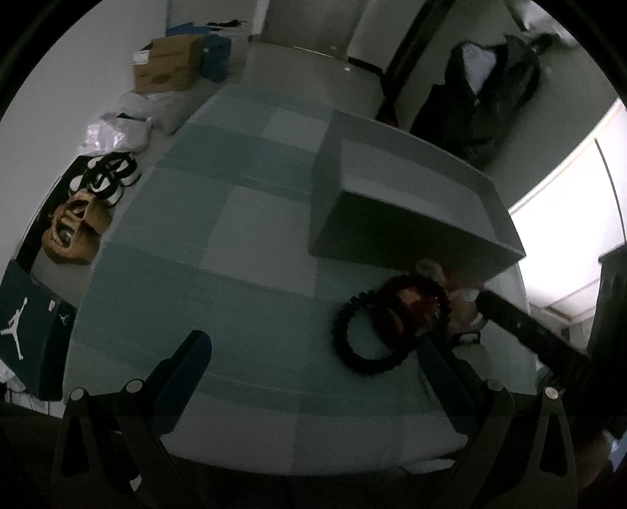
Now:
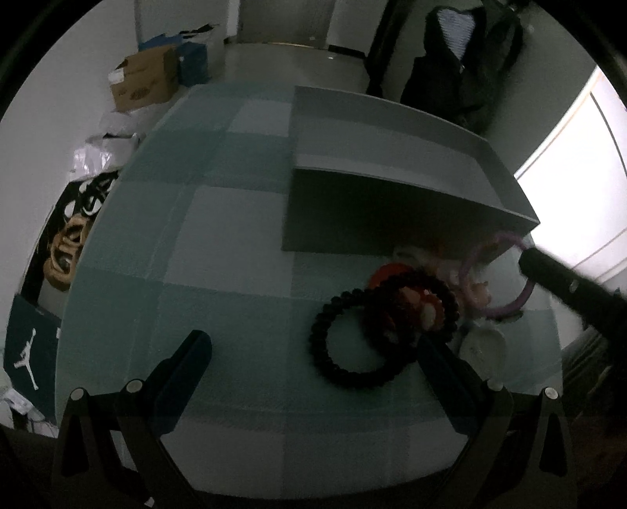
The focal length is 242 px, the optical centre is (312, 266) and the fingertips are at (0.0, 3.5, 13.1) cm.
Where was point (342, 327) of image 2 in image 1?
[357, 323]
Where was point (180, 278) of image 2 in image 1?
[215, 267]
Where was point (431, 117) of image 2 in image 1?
[447, 154]
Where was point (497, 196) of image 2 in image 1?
[492, 229]
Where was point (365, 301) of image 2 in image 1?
[378, 303]
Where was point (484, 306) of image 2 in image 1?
[471, 321]
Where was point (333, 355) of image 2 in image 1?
[353, 345]
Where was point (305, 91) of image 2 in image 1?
[342, 116]
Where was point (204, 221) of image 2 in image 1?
[239, 218]
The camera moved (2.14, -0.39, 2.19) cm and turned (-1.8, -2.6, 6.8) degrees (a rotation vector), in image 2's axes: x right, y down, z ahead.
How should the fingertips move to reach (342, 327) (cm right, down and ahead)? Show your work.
Same point in image 1: (357, 323)
Lens distortion: small
Without the rotation = (357, 323) rotated by (1.8, 2.6, -6.8) degrees = (374, 309)
Shift in x = 374 - 342 = 32 px
Pixels from centre = 374 - 312 = 62 px
Depth = (focal length * move right - pixels from centre * move ahead) / shift = (242 * 2.14 - 62 * 2.19) / 32 = (517.88 - 135.78) / 32 = 382.1 / 32 = 11.9 cm
Right of the camera = (x - centre x) * depth / focal length = (342 - 312) * 11.9 / 242 = 1.5 cm
Down from the camera = (y - centre y) * depth / focal length = (327 - 266) * 11.9 / 242 = 3.0 cm
From the fingertips = (right, down, depth) - fingertips = (1.5, 3.0, 11.9) - (0.0, 3.5, 13.1) = (1.5, -0.5, -1.2) cm
If I closed now, would that point be between the fingertips? yes
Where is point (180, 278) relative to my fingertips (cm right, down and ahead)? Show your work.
Same point in image 1: (215, 267)
Lens distortion: too large to triangulate
Depth ~ 12.0 cm
Right of the camera ~ -7.4 cm
Down from the camera ~ 0.7 cm
From the fingertips = (right, down, depth) - fingertips = (-7.4, 0.7, 12.0) - (0.0, 3.5, 13.1) = (-7.4, -2.8, -1.1) cm
If I closed now, would that point be between the fingertips? no
